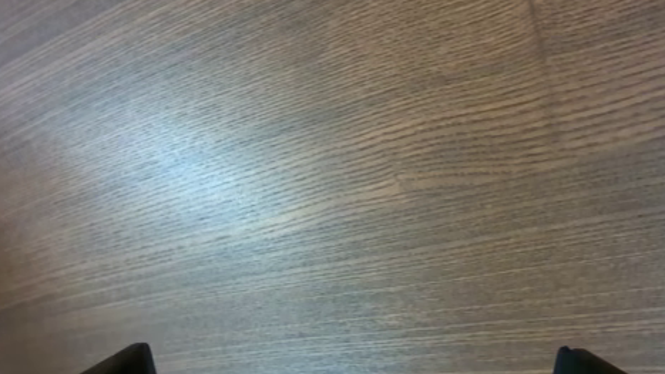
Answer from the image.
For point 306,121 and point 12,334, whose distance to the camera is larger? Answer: Point 12,334.
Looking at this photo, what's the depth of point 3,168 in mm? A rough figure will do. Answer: 326 mm.
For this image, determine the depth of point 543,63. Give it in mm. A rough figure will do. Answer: 195 mm.
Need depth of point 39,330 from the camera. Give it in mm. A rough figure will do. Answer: 333 mm.
